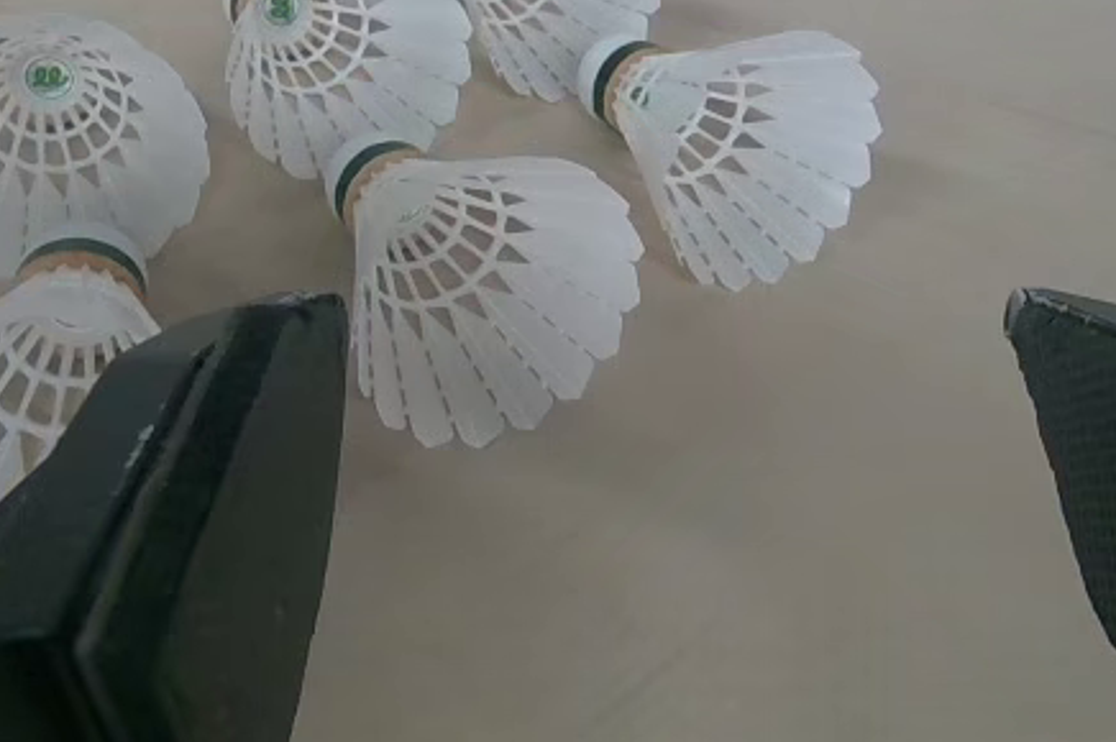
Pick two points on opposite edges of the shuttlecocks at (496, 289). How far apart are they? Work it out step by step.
Actual span ≈ 5.6 cm
Endpoints: (496, 159), (496, 436)
Apparent span = 436 − 159 = 277 px
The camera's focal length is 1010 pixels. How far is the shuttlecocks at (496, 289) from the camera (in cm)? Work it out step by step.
Depth = focal length × actual span ÷ apparent span = 1010 × 5.6 ÷ 277 = 20.4 cm
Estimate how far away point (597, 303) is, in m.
0.193
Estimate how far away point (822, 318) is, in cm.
22.6
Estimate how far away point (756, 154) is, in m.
0.233
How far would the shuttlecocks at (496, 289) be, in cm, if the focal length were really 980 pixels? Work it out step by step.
Depth = focal length × actual span ÷ apparent span = 980 × 5.6 ÷ 277 = 19.8 cm
